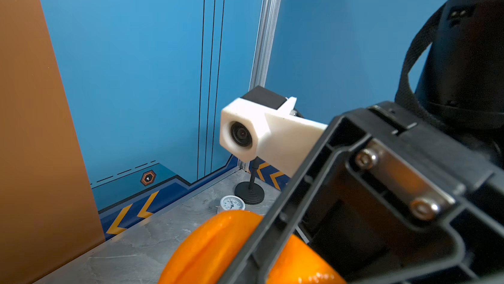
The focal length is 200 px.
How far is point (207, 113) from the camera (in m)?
0.663
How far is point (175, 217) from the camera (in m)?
0.616
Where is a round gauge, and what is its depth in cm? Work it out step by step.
Location: (231, 199)
Edge pixels: (219, 204), (243, 201)
Size in pixels = √((243 − 219)² + (204 − 201)²) = 24 px
Physical size ≈ 7.9 cm
Distance = focal length × physical size ÷ size in pixels = 200 × 7.9 ÷ 24 = 65.8 cm
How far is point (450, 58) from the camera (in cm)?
10.7
